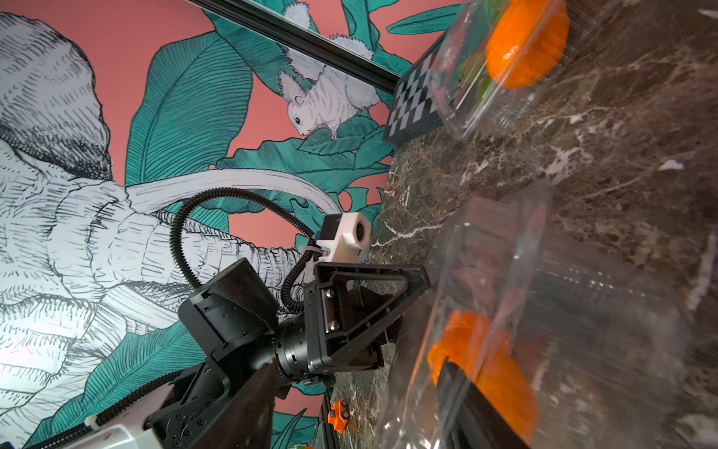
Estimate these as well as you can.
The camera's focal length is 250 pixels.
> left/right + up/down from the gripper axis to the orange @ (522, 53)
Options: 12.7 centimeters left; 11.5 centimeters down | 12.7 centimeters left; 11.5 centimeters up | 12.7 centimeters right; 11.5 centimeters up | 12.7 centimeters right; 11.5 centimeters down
12.7 centimeters right; 11.5 centimeters up
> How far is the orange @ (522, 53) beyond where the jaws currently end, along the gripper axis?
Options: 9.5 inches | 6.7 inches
6.7 inches
